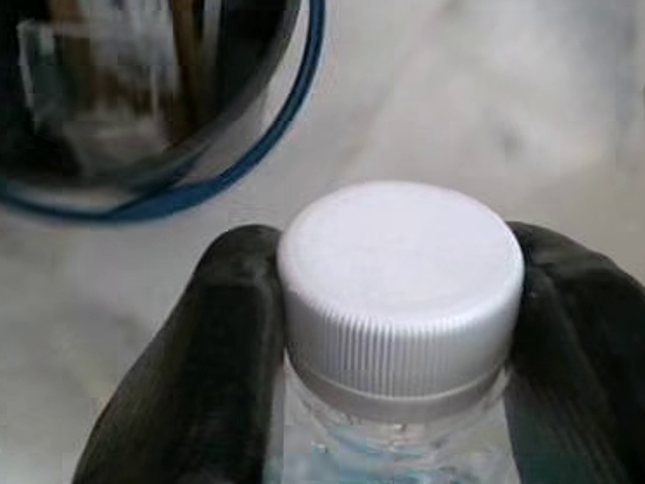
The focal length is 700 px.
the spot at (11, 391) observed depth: 0.651 m
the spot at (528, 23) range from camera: 0.716 m
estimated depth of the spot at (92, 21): 0.546 m
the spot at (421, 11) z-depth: 0.710 m
